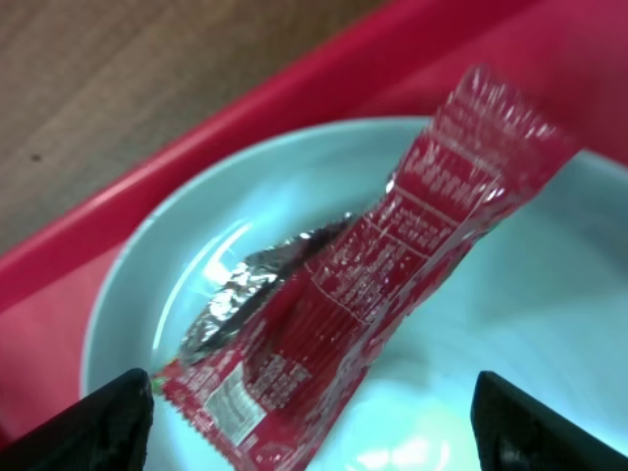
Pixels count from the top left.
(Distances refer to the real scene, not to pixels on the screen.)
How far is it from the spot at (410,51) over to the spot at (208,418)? 4.5 in
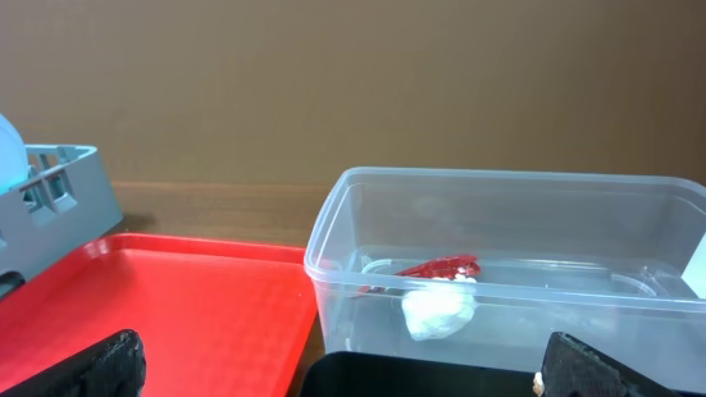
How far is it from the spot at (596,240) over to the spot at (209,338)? 14.5 in
